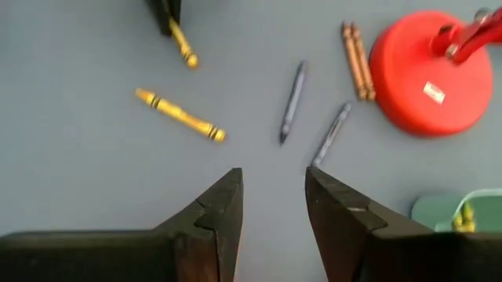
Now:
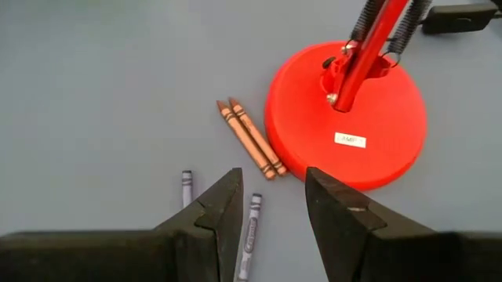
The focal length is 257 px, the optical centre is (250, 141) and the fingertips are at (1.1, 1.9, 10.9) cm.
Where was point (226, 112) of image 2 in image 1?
[346, 32]
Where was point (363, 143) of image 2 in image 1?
[442, 98]
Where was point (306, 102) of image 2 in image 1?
[412, 55]
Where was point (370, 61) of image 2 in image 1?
out of view
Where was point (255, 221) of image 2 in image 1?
[341, 121]
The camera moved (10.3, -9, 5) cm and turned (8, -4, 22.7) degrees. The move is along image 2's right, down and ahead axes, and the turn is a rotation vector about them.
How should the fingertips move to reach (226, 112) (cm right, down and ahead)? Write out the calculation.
In image 1: (346, 32)
Lens distortion: small
With the camera's turn undone = (346, 32) rotated by (-8, 4, -22.7) degrees = (319, 39)
Parallax in x = 319 - 226 = 93 px
Pixels from centre = 319 - 250 = 69 px
Depth = (focal length * move right - pixels from centre * move ahead) / parallax = (257 * 10.3 - 69 * 5) / 93 = (2647.1 - 345) / 93 = 2302.1 / 93 = 24.8 cm
Right of the camera = (x - centre x) * depth / focal length = (226 - 250) * 24.8 / 257 = -2.3 cm
Down from the camera = (y - centre y) * depth / focal length = (112 - 141) * 24.8 / 257 = -2.8 cm
Offset = (right, down, depth) - fingertips = (-2.3, -2.8, 24.8) - (1.1, 1.9, 10.9) = (-3.4, -4.7, 13.9) cm
Between the fingers? no
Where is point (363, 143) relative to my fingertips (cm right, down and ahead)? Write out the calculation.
In image 1: (442, 98)
Lens distortion: small
With the camera's turn undone = (442, 98) rotated by (-8, 4, -22.7) degrees = (438, 57)
Parallax in y = 57 - 143 = -86 px
Pixels from centre = 57 - 141 = -84 px
Depth = (focal length * move down - pixels from centre * move ahead) / parallax = (257 * (-9) - (-84) * 5) / (-86) = (-2313 - (-420)) / (-86) = -1893 / (-86) = 22.0 cm
Right of the camera = (x - centre x) * depth / focal length = (363 - 250) * 22.0 / 257 = 9.7 cm
Down from the camera = (y - centre y) * depth / focal length = (143 - 141) * 22.0 / 257 = 0.2 cm
Offset = (right, down, depth) - fingertips = (9.7, 0.2, 22.0) - (1.1, 1.9, 10.9) = (8.6, -1.7, 11.1) cm
Between the fingers? no
